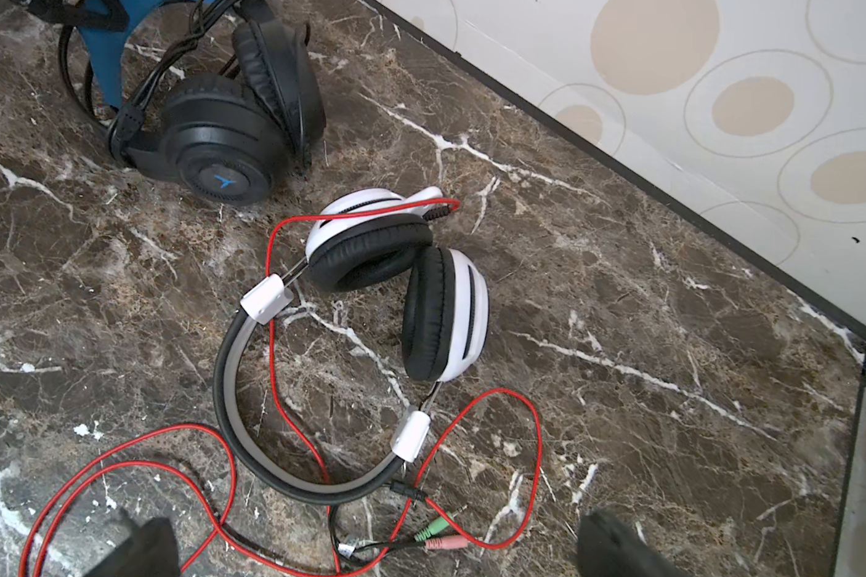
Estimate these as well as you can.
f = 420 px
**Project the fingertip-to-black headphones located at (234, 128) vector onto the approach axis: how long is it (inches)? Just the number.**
10.3

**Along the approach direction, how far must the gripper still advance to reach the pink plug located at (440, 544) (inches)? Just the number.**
5.8

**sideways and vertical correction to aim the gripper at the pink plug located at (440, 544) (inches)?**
right 2.0 and down 8.6

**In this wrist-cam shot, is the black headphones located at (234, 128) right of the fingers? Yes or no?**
No.

